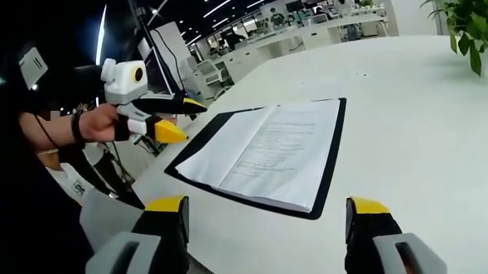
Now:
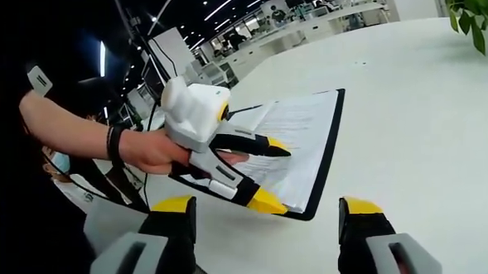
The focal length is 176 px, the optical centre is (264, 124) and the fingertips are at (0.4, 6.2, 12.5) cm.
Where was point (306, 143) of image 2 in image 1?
[311, 146]
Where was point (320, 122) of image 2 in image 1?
[323, 128]
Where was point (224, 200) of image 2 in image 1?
[223, 197]
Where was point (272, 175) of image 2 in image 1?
[278, 175]
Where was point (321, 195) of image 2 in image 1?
[326, 195]
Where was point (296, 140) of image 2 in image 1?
[301, 143]
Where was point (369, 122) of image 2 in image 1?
[369, 131]
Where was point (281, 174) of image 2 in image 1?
[287, 174]
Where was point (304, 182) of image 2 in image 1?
[310, 182]
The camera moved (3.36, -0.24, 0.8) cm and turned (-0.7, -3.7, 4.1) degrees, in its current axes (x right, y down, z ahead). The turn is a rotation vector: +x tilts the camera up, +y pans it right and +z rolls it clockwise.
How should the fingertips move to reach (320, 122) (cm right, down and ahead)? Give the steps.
Match in image 1: (323, 128)
Lens distortion: small
Without the rotation = (323, 128) rotated by (0.7, 3.7, -4.1) degrees = (336, 121)
Shift in x = 336 − 320 = 16 px
Pixels from centre = 336 − 264 = 72 px
Depth = (focal length × move right − pixels from centre × move ahead) ÷ shift = (176 × 3.36 − 72 × 0.8) ÷ 16 = (591.36 − 57.6) ÷ 16 = 533.76 ÷ 16 = 33.4 cm
Right of the camera ≈ 11.0 cm
Down from the camera ≈ -0.4 cm
Offset = (right, down, depth) − fingertips = (11.0, -0.4, 33.4) − (0.4, 6.2, 12.5) = (10.6, -6.6, 20.9) cm
Between the fingers? no
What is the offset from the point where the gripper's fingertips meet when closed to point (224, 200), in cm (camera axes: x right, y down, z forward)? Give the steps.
Match in image 1: (223, 197)
Lens distortion: too large to triangulate
Depth ≈ 29.2 cm
Right of the camera ≈ -7.3 cm
Down from the camera ≈ 13.8 cm
Offset = (right, down, depth) − fingertips = (-7.3, 13.8, 29.2) − (0.4, 6.2, 12.5) = (-7.7, 7.6, 16.7) cm
Between the fingers? no
